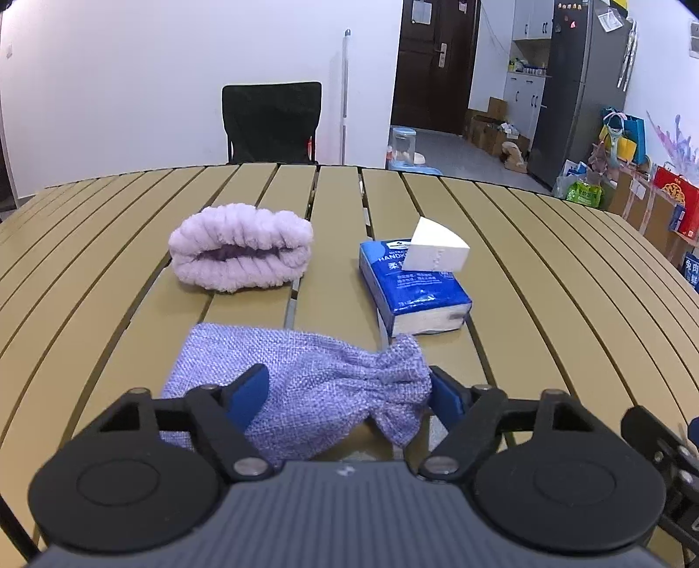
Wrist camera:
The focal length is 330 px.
the fluffy lilac headband distance to camera: 0.217 m
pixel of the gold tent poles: no gold tent poles in this image
less depth (the slatted table at pixel (524,271) vs the point at (508,213)): the slatted table at pixel (524,271)
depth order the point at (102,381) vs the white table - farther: no white table visible
closest to lens, the point at (508,138) or the black chair: the black chair
blue tissue pack position in the image: (415,284)
